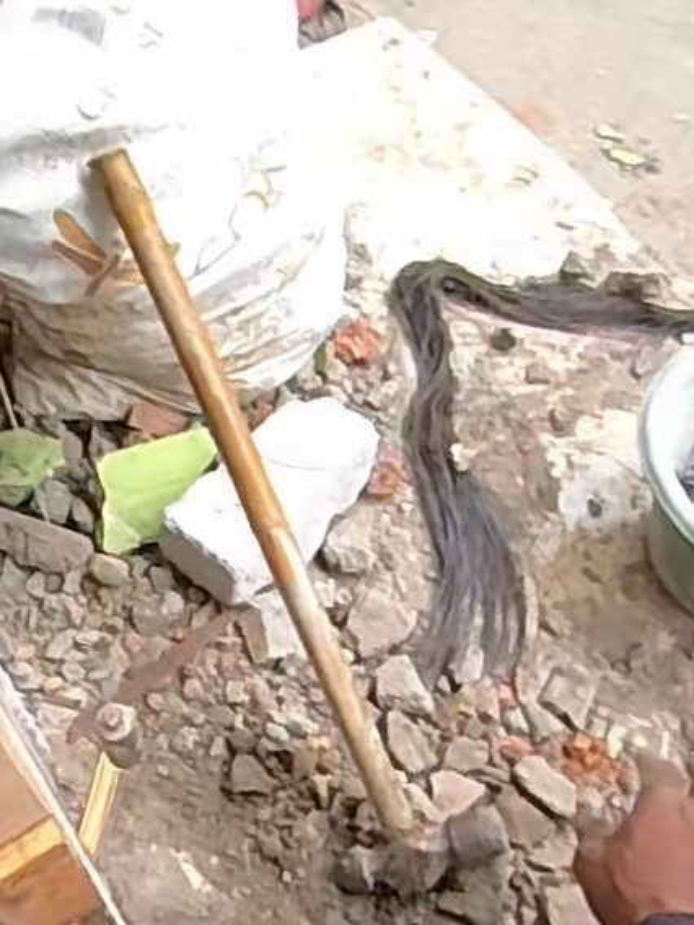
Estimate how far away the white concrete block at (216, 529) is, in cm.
89.2
